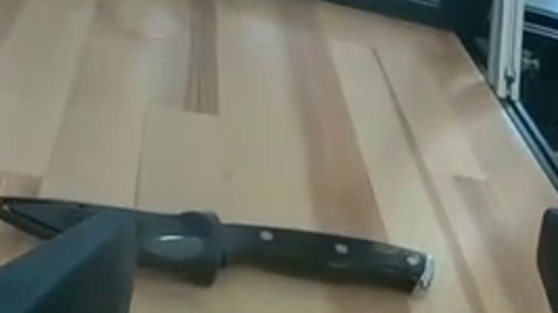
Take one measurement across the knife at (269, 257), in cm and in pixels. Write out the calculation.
Actual size: about 19.7 cm
Opposite edges: (0, 219), (430, 281)
Size in the image = sqrt((430 - 0)^2 + (281 - 219)^2) = 434 px
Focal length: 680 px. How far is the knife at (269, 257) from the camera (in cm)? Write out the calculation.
Distance from the camera = focal length * actual size / size in the image = 680 * 19.7 / 434 = 30.9 cm
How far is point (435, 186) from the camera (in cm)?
41.3
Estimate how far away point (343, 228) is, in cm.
35.5
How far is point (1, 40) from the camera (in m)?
0.40
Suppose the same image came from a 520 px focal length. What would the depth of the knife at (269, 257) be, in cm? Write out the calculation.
Distance from the camera = focal length * actual size / size in the image = 520 * 19.7 / 434 = 23.6 cm
